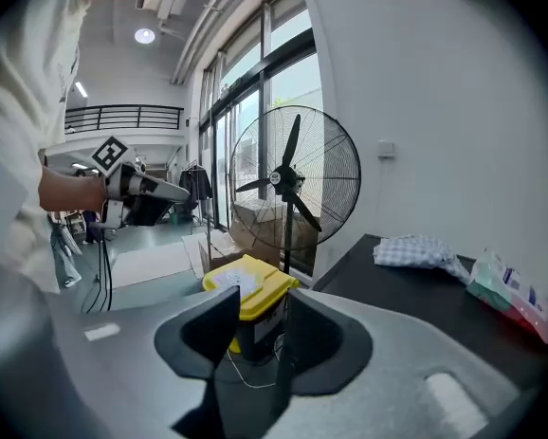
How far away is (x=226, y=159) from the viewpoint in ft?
7.145

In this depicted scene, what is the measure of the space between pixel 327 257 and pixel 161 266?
6.050ft

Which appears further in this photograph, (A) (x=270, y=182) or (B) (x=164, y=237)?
(B) (x=164, y=237)

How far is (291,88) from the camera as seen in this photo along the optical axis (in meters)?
1.185

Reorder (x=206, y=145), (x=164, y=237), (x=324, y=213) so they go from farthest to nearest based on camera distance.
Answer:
(x=206, y=145) > (x=164, y=237) > (x=324, y=213)

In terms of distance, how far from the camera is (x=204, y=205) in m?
3.200

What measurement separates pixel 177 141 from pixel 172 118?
2.518ft

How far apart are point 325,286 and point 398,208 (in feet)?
2.168

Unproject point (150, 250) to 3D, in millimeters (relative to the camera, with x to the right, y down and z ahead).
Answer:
(-1902, 495, 1761)

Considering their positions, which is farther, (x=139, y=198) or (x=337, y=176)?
(x=337, y=176)

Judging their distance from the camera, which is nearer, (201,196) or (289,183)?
(289,183)

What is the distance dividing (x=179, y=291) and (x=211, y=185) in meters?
2.083

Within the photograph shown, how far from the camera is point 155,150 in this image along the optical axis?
10.487ft

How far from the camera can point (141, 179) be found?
17.1 centimetres

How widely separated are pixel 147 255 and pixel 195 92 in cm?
370.3

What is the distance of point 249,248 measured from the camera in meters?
1.163

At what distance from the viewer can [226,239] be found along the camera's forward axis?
4.310 feet

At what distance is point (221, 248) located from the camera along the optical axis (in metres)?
1.128

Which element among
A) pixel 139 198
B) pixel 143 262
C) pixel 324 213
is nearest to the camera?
pixel 139 198

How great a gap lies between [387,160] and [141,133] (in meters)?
4.538

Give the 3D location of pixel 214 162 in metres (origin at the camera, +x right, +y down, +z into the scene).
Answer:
(-1.128, -1.097, 2.518)

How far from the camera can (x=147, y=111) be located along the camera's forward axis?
2388 millimetres

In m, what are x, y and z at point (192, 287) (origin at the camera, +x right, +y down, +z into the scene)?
(-0.784, 0.674, 1.209)
